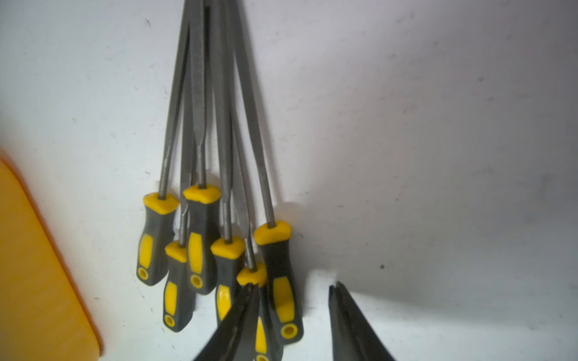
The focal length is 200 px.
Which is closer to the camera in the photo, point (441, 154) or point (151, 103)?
point (441, 154)

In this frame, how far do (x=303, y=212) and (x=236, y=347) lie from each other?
5.5 cm

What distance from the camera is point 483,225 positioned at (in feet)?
0.253

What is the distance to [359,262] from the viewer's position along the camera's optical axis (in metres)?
0.097

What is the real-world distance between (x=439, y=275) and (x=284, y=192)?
0.075m

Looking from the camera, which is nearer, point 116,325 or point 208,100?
point 208,100

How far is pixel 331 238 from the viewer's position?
0.321 ft

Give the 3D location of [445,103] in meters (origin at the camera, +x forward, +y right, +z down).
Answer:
(0.071, 0.055, -0.025)

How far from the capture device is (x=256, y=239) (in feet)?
0.322

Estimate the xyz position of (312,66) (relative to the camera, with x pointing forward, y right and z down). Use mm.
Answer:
(81, 9, -42)

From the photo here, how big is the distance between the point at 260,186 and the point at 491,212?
3.65 inches

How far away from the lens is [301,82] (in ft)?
0.274

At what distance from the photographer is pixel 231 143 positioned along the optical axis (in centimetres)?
9.9

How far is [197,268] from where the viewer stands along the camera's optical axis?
11.2 cm

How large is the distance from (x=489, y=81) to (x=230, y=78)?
0.097 m

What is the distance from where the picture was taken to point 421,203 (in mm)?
82

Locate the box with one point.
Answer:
(39, 277)

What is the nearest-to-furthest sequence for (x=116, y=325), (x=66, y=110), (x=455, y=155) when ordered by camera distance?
(x=455, y=155) < (x=66, y=110) < (x=116, y=325)
